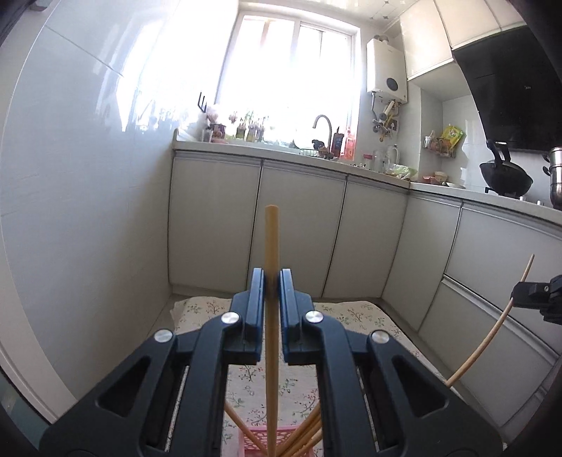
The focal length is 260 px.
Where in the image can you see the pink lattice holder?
(262, 435)

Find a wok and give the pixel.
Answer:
(506, 172)

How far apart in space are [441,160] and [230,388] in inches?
69.34

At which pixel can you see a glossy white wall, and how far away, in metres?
[88,211], 0.344 metres

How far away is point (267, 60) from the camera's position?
52.83 inches

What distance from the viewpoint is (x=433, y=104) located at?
1.096m

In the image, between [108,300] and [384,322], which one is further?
[384,322]

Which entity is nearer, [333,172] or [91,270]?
[91,270]

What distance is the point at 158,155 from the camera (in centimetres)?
68.1

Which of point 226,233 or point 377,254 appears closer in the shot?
point 226,233

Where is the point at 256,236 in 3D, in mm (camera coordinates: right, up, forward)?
(-60, -65, 934)

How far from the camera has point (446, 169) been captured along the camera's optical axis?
1141 mm

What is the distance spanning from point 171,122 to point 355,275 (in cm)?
110.8

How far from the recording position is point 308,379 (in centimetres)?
32.0

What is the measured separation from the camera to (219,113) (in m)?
1.285

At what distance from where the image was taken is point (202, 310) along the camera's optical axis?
1.576 feet

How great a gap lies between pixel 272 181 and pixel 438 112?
1439mm

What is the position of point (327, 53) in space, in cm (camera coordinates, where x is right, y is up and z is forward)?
(46.5, 138.7, 135.0)

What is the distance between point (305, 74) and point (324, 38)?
1.547 feet

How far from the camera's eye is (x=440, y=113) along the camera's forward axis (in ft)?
3.646

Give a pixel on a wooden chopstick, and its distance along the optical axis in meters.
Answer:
(271, 246), 0.112 meters
